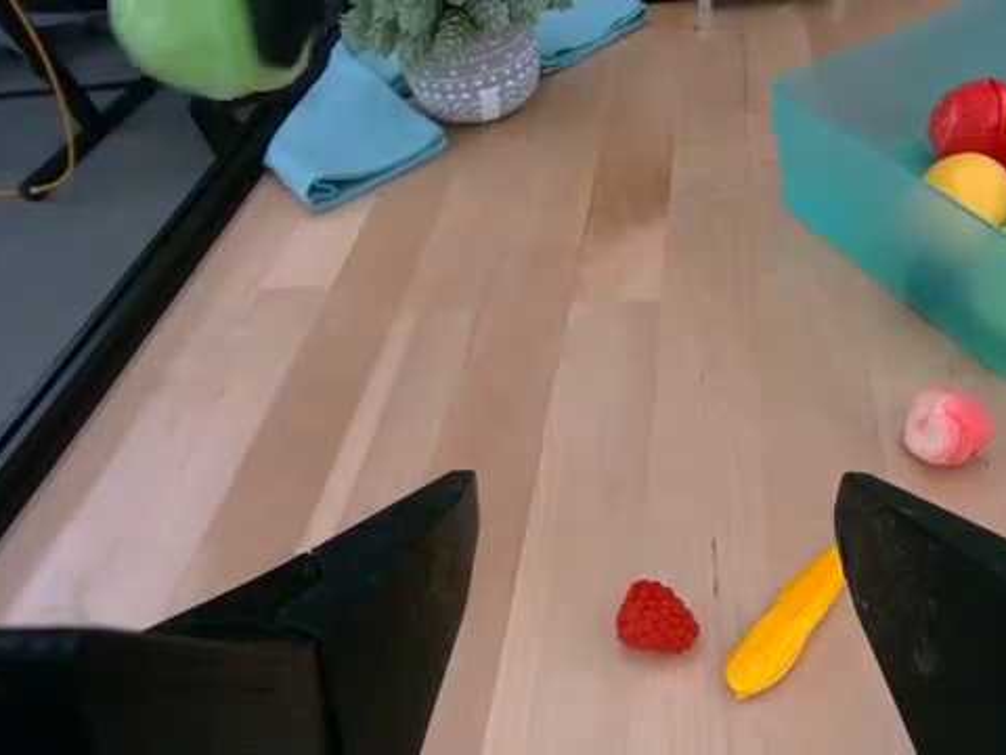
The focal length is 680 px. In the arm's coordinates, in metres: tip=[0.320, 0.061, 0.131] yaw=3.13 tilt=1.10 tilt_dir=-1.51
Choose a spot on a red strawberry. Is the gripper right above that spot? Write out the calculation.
Red strawberry: pixel (654, 617)
Going straight down, the gripper lands at: (694, 738)
Offset right in the image ~ -0.009 m
Offset up in the image ~ 0.033 m
Image right, in the arm's axes = (cos(yaw), sin(yaw)) = (cos(3.13), sin(3.13)) = (-1.000, 0.012)
Image up, in the arm's axes = (-sin(yaw), cos(yaw)) = (-0.012, -1.000)
Move = offset right * image right + offset up * image up = -0.009 * (-1.000, 0.012) + 0.033 * (-0.012, -1.000) = (0.009, -0.033) m
Goal = tip + move = (0.320, 0.061) + (0.009, -0.033) = (0.329, 0.028) m
Length of the move = sqrt(0.009**2 + (-0.033)**2) = 0.034 m
Lined up (within 0.02 m)? 0.034 >= 0.02, so no
